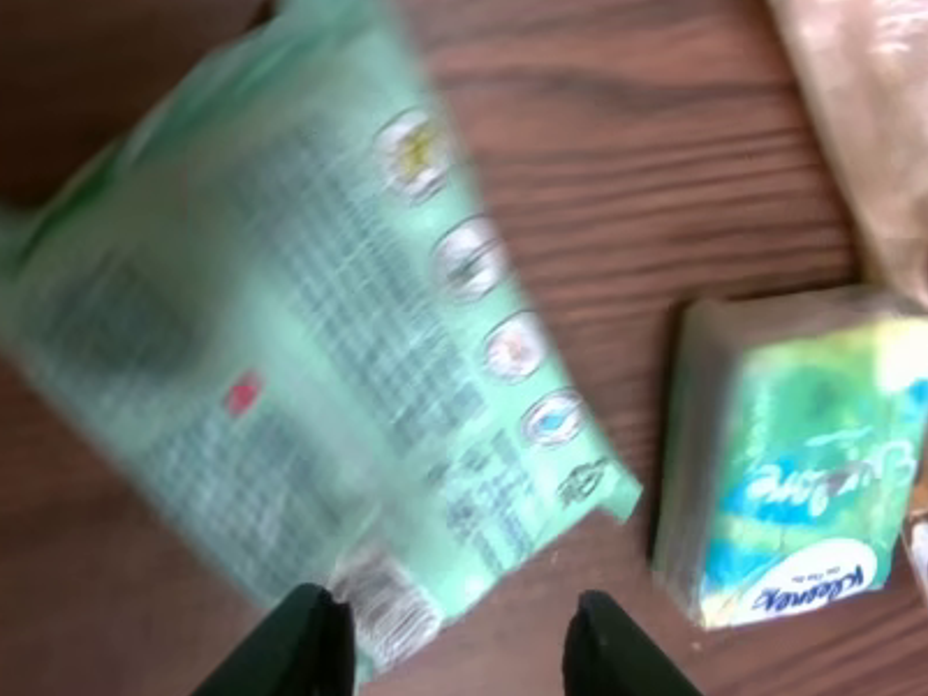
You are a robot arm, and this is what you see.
(1) With x growing to the right, is centre_x minus the light green wipes pack's x greater than zero?
Solution: yes
(2) If a marble started at the light green wipes pack and rolled straight toward the left edge of the photo, would it cross the photo's centre line?
Solution: no
(3) Which of the barcode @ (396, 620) or the light green wipes pack survives longer if the picture is cropped downward from its top?
Solution: the barcode
